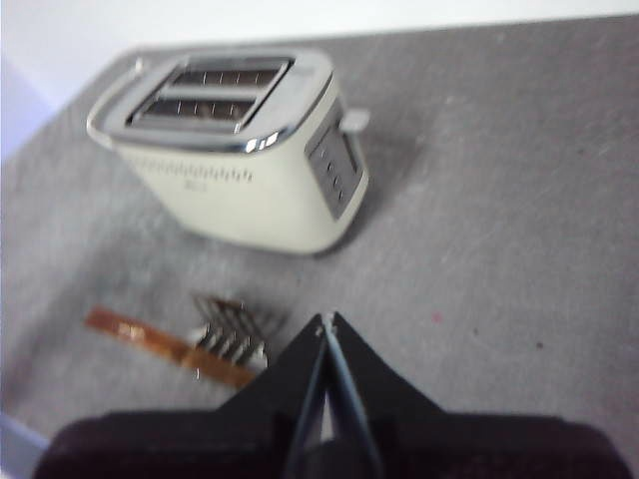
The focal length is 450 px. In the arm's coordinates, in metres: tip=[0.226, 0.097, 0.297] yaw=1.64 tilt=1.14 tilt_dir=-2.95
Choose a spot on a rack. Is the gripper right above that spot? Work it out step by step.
Rack: pixel (232, 334)
Where the gripper would land: below the picture
Error right in the picture ≈ -0.173 m
Error up in the picture ≈ 0.189 m
Picture right, in the arm's axes = (cos(yaw), sin(yaw)) = (cos(1.64), sin(1.64)) = (-0.069, 0.998)
Picture up, in the arm's axes = (-sin(yaw), cos(yaw)) = (-0.998, -0.069)
Move = error right · picture right + error up · picture up = -0.173 · (-0.069, 0.998) + 0.189 · (-0.998, -0.069) = (-0.177, -0.186) m
Goal = tip + move = (0.226, 0.097) + (-0.177, -0.186) = (0.049, -0.089) m
Length of the move = √((-0.177)² + (-0.186)²) = 0.257 m
Lined up (within 0.02 m)? 0.257 ≥ 0.02, so no
